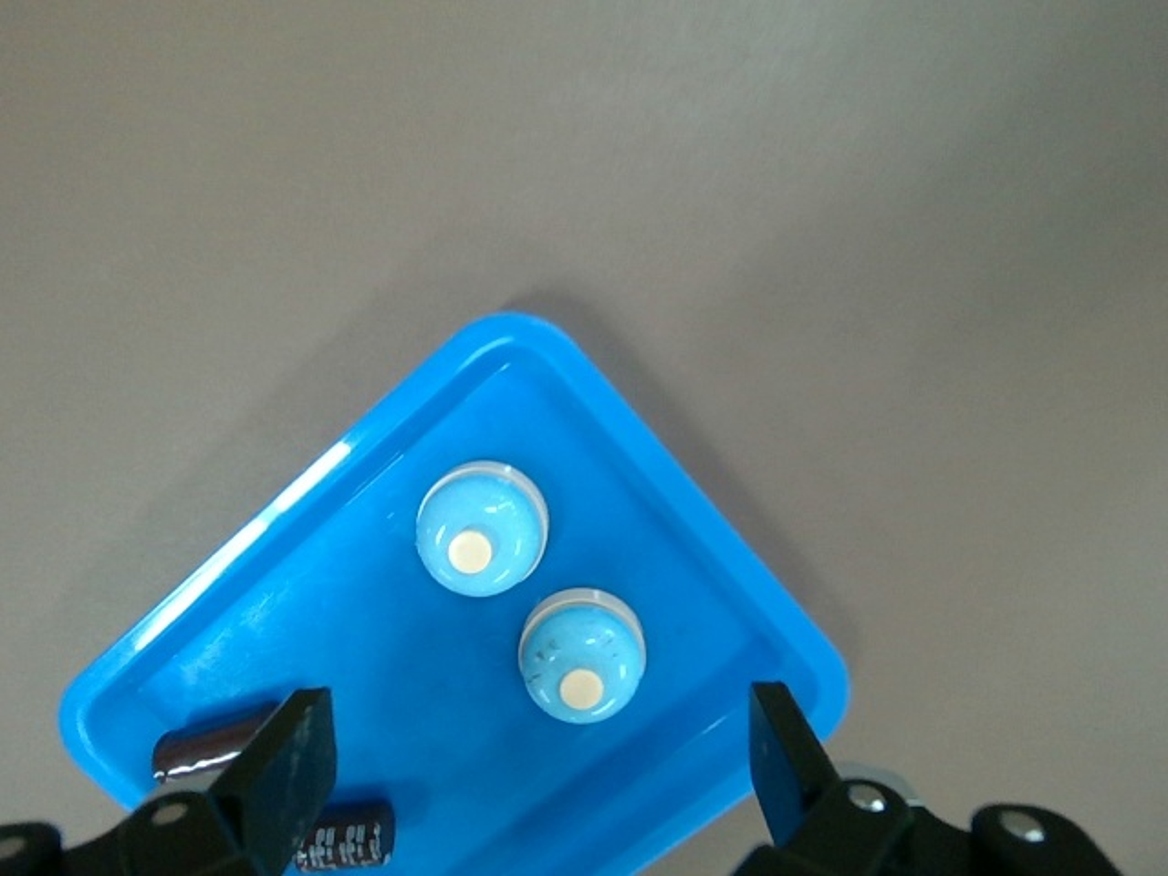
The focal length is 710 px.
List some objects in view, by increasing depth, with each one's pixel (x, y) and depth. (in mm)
- light blue bottle: [480, 530], 316 mm
- light blue bottle: [583, 650], 330 mm
- dark cylindrical can: [205, 747], 344 mm
- dark cylindrical can: [362, 834], 359 mm
- blue plastic tray: [325, 586], 360 mm

